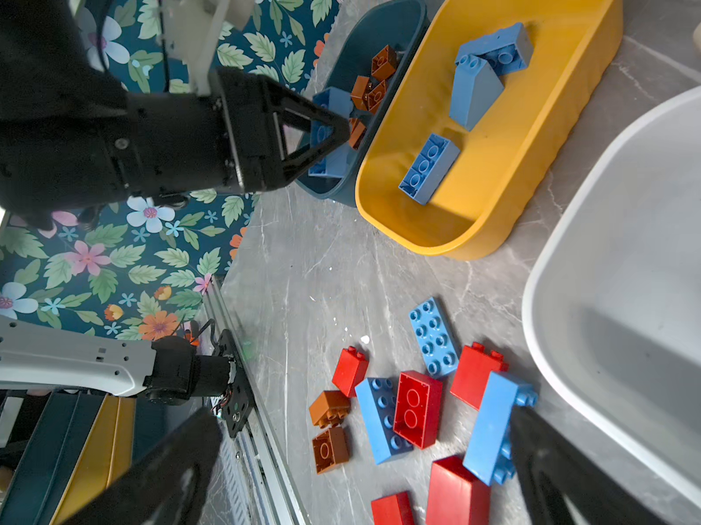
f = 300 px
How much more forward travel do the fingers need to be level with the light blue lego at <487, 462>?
The light blue lego at <487, 462>: 5.5 centimeters.
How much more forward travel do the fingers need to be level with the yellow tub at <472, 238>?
The yellow tub at <472, 238>: 12.8 centimeters.
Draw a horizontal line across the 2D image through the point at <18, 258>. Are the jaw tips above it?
No.
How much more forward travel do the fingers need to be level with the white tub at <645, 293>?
The white tub at <645, 293>: 9.1 centimeters.
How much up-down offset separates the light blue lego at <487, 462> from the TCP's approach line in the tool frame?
11.2 centimeters down.
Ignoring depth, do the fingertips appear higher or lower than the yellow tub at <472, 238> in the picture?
The fingertips are lower in the picture.
